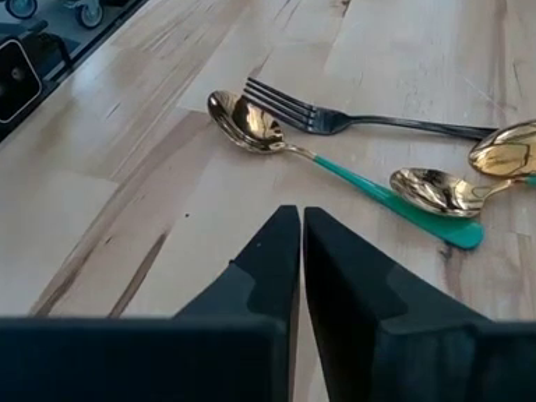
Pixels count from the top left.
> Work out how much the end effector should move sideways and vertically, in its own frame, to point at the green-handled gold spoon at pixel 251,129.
left 1.6 cm; down 3.0 cm
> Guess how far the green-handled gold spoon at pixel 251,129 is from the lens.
27.5 cm
